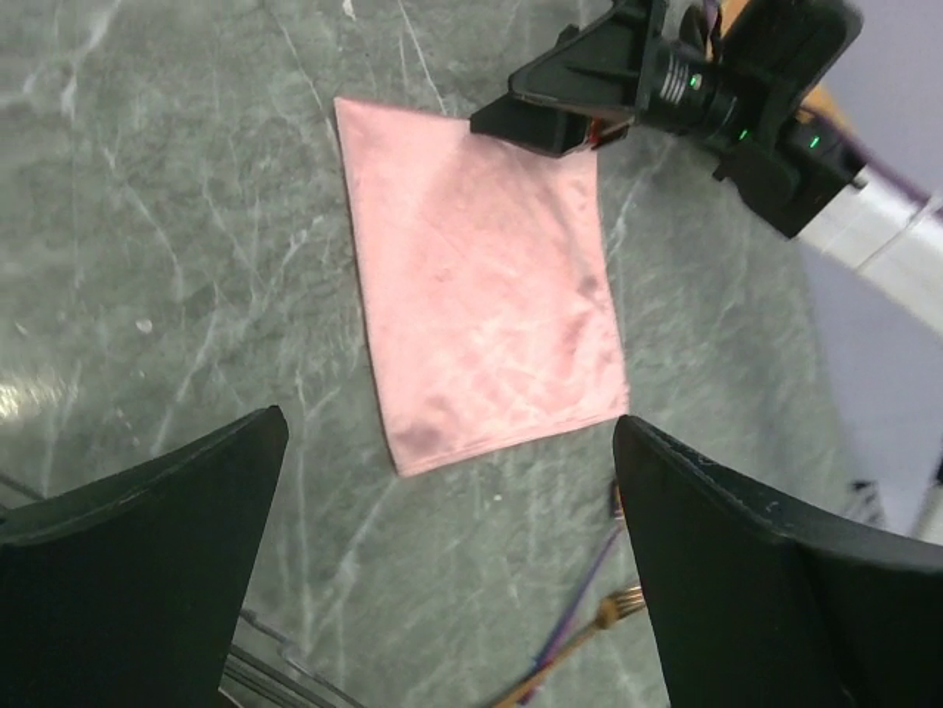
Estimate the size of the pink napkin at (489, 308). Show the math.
Real size ≈ 24.8 cm
Edge pixels: (464, 122), (509, 446)
Apparent size = √((509 - 464)² + (446 - 122)²) = 327 px
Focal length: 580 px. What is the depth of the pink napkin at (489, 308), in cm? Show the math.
Depth = focal length · real size / apparent size = 580 · 24.8 / 327 = 44.0 cm
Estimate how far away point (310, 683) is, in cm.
33.0
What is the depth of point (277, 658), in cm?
32.1
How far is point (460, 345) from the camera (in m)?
0.415
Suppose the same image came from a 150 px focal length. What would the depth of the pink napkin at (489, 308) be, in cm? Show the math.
Depth = focal length · real size / apparent size = 150 · 24.8 / 327 = 11.4 cm
